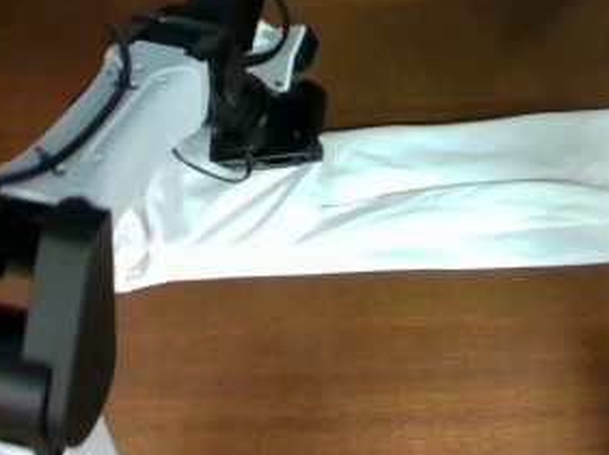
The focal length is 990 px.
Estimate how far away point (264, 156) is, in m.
0.81
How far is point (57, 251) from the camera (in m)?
0.47
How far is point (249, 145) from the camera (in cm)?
79.7
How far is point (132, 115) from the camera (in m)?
0.57
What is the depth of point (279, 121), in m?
0.80
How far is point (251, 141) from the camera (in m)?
0.79
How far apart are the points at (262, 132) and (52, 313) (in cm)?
33.3
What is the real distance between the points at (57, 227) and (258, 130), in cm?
32.1
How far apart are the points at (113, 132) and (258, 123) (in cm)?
23.4
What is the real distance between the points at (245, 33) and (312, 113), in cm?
9.3
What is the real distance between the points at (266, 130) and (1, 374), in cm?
34.5
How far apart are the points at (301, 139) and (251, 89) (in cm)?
6.3
